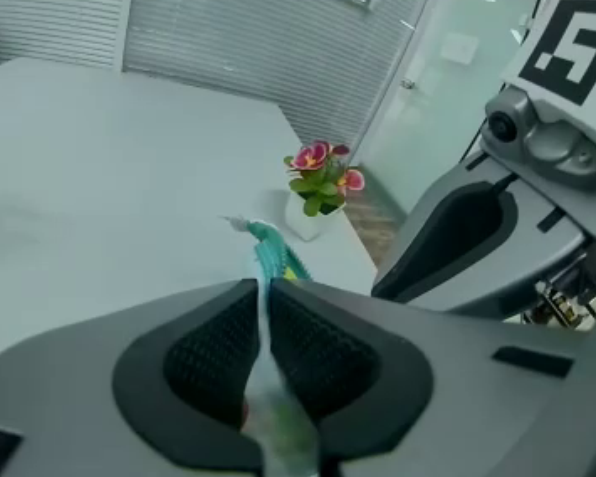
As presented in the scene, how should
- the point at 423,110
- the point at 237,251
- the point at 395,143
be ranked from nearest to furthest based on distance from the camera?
the point at 237,251 → the point at 423,110 → the point at 395,143

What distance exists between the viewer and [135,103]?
1.610 ft

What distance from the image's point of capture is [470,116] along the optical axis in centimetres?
155.5

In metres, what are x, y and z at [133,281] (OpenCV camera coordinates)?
(-0.176, 0.056, 0.253)

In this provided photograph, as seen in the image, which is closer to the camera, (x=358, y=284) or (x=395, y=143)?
(x=358, y=284)

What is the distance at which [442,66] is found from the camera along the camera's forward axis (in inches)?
62.96

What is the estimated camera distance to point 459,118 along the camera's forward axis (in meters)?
1.63

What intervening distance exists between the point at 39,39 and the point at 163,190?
0.84 m

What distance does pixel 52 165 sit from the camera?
0.911 ft

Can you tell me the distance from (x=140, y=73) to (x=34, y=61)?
1.282 ft

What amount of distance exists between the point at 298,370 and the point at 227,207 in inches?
12.80

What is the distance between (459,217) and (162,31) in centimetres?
93.2

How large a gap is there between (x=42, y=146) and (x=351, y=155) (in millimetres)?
1214

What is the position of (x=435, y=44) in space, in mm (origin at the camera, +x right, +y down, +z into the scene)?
(1206, -1479, 1569)

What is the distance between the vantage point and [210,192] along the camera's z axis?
1.305 feet

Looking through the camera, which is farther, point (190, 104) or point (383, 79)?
point (383, 79)

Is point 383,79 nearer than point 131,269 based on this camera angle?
No

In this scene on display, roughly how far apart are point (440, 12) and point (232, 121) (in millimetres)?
2174

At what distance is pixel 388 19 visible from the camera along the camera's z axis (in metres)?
0.75

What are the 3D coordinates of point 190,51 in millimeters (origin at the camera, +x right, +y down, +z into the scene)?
(-357, -613, 640)

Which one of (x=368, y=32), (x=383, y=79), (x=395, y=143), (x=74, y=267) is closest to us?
(x=74, y=267)

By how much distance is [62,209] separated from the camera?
0.829ft

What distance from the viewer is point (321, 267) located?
1.261 ft
